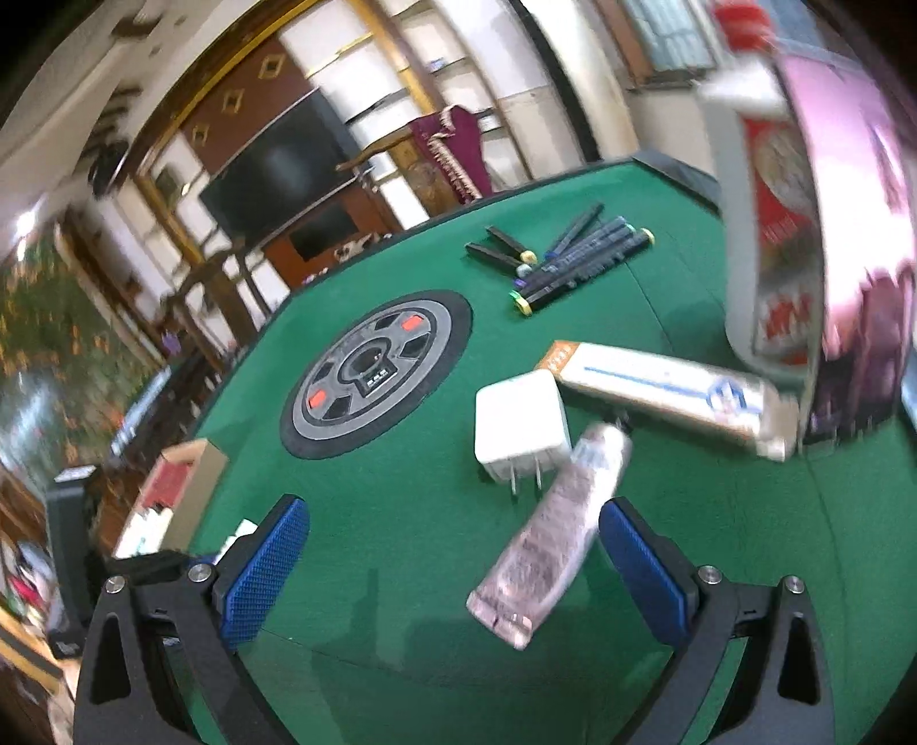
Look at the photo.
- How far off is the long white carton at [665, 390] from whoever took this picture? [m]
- About 0.146 m.
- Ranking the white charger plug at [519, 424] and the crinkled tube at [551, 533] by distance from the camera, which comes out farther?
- The white charger plug.
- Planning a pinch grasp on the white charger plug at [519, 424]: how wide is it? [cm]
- About 4.7 cm.
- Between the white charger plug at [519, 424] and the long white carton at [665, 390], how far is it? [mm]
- About 75 mm.
